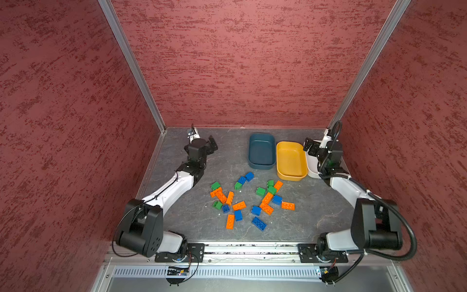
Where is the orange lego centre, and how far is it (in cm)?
(237, 207), 88.3 cm
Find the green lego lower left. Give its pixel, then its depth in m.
(218, 204), 0.870 m
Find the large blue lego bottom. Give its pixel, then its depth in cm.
(256, 221), 84.6 cm
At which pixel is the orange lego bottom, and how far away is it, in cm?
(230, 220), 84.3 cm
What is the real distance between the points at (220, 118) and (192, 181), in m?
0.675
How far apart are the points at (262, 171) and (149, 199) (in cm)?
67.1
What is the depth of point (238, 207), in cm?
88.1
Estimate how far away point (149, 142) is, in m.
1.118
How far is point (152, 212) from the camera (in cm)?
43.2
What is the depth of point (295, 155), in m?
1.089
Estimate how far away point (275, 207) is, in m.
0.891
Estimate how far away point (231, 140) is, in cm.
118.0
